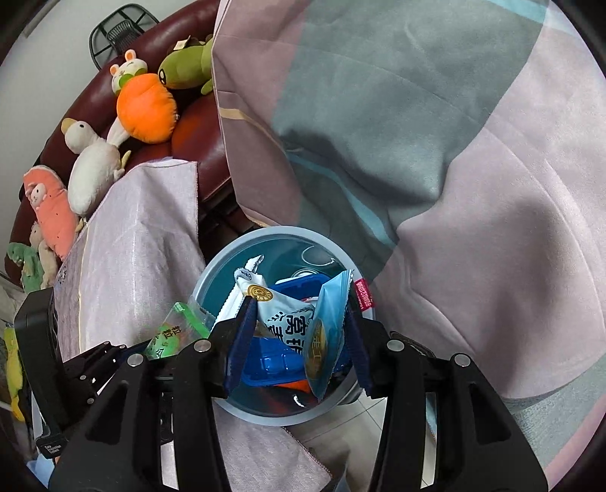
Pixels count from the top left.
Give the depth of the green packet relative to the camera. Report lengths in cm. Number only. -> 16.8
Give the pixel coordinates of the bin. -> [227, 257]
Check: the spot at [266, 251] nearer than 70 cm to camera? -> yes
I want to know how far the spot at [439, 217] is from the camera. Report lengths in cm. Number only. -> 10.2
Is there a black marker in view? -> no
